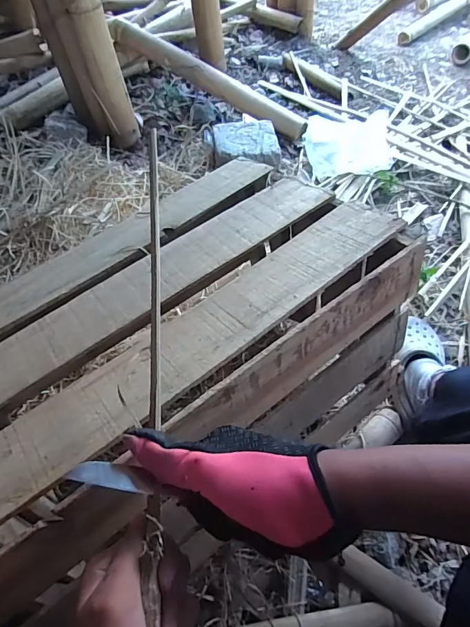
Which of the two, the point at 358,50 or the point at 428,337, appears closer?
the point at 428,337

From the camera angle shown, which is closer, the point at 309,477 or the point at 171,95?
the point at 309,477

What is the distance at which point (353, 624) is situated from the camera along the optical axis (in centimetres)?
56.4

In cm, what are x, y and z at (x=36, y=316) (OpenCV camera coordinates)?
(-25.0, 0.4, 51.9)

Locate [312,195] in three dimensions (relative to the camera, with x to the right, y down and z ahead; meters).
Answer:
(0.110, -0.168, 0.585)

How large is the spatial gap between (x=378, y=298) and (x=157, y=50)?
4.106ft

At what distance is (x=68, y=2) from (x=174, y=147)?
0.445 m

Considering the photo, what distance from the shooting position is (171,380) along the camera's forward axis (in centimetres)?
41.1

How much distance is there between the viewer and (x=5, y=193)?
3.516ft

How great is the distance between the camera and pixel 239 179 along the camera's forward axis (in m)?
0.651

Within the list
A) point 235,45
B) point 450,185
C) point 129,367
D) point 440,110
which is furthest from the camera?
point 235,45

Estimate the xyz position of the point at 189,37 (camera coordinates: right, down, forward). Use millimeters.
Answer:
(-175, -1070, 1598)

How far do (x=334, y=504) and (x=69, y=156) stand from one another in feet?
3.930

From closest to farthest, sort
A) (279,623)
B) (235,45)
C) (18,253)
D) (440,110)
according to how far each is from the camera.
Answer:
1. (279,623)
2. (18,253)
3. (440,110)
4. (235,45)

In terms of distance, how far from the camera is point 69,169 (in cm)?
113.8

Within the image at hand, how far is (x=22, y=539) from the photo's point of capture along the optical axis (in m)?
0.334

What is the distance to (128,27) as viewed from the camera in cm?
133.8

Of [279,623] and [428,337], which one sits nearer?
[279,623]

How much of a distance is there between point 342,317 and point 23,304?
403 millimetres

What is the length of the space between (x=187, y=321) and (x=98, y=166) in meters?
0.888

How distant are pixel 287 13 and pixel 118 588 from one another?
2.011m

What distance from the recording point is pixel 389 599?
59.3 centimetres

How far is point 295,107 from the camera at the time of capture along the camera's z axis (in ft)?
4.869
